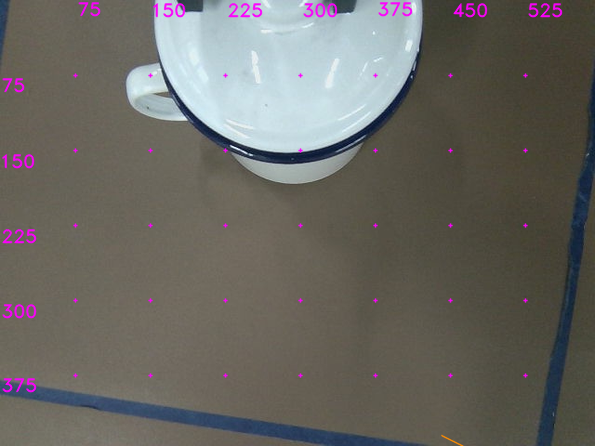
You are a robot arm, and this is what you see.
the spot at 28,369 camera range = 0.291 meters
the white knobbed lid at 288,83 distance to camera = 0.159 meters
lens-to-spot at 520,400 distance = 0.283 meters
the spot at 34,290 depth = 0.290 meters
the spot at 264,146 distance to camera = 0.165 meters
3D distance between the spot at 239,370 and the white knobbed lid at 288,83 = 0.201 meters
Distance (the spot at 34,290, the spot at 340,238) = 0.209 meters
